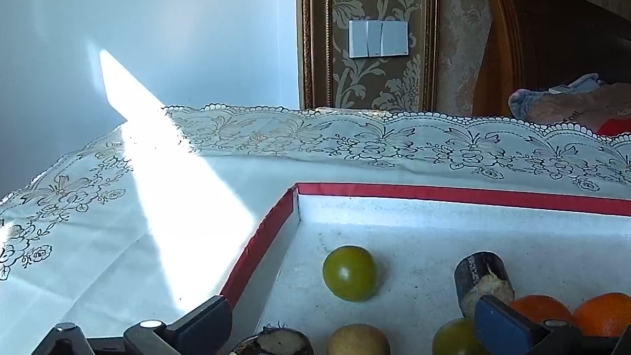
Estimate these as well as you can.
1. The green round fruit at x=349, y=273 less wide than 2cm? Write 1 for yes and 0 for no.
0
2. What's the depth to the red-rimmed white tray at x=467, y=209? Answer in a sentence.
In camera coordinates, the red-rimmed white tray at x=467, y=209 has a depth of 30.3cm.
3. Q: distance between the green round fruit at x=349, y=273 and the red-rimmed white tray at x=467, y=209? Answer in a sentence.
A straight line from the green round fruit at x=349, y=273 to the red-rimmed white tray at x=467, y=209 would be 12.4cm long.
